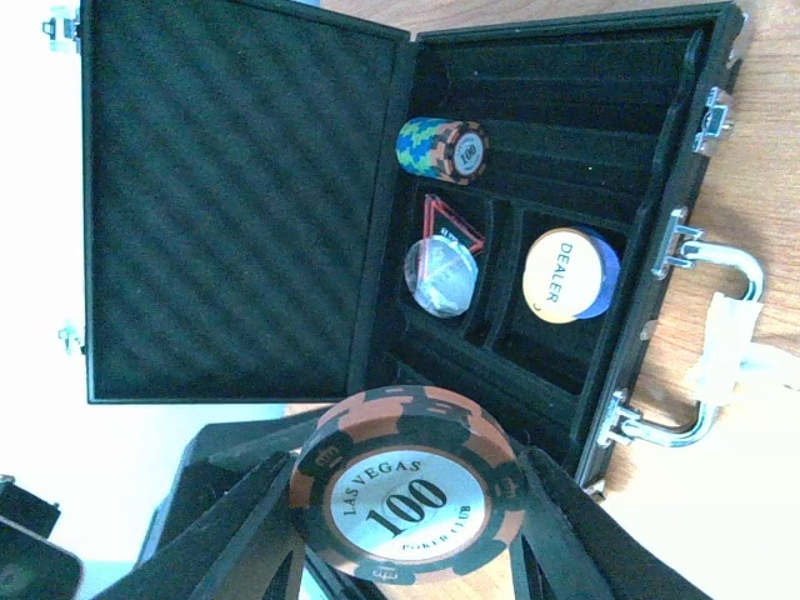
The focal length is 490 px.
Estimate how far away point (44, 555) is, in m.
0.150
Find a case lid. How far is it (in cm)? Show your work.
Pixel: (240, 118)
Edge pixels: (86, 201), (373, 201)
Apparent size = 373 − 86 = 287 px
True size ≈ 20.1 cm
Depth = focal length × true size / apparent size = 490 × 20.1 / 287 = 34.3 cm
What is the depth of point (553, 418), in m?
0.307
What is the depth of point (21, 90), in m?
0.411
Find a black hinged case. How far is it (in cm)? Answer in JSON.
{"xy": [254, 209], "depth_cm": 37.5}
